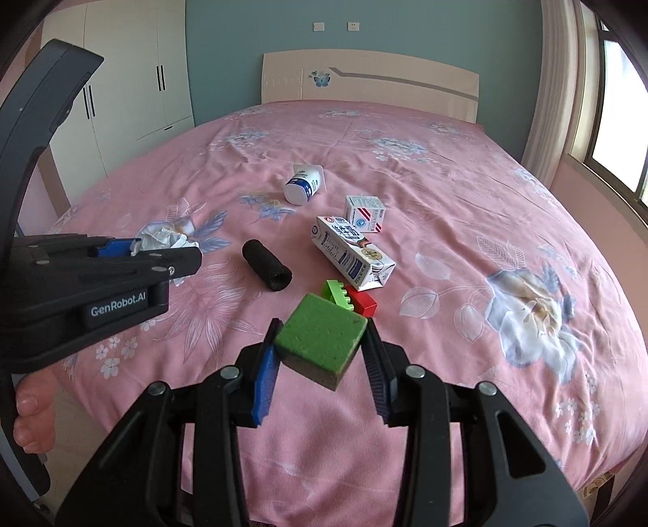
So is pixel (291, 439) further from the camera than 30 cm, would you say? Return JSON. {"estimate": false}
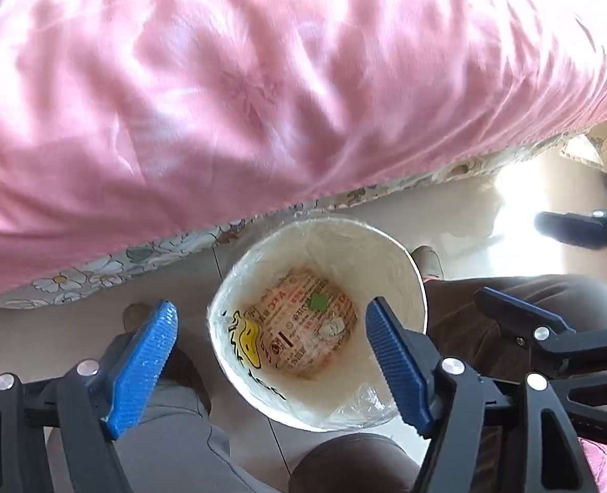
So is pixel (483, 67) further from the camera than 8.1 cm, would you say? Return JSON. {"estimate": true}
